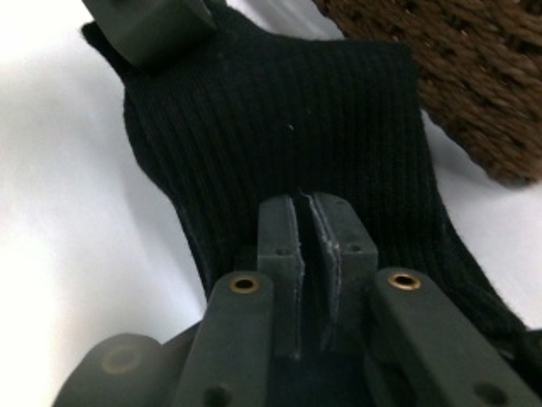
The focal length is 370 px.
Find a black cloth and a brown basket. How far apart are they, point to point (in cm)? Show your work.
Black cloth: at (278, 114), depth ≈ 8.5 cm
Brown basket: at (522, 60), depth ≈ 10.9 cm
Difference in the image plane ≈ 7.7 cm
Depth difference = 10.9 - 8.5 = 2.4 cm
Total distance = √(difference in the image plane² + depth difference²) = √(7.7² + 2.4²) = 8.1 cm
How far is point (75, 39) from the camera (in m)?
0.21
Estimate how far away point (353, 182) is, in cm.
9.2
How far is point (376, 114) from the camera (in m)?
0.09
